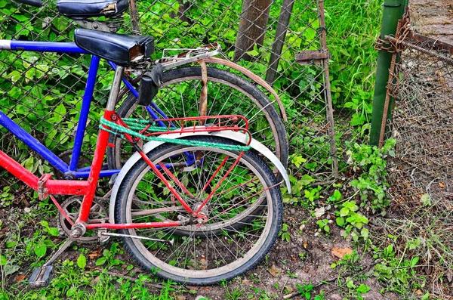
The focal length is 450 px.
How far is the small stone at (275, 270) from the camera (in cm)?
318.9
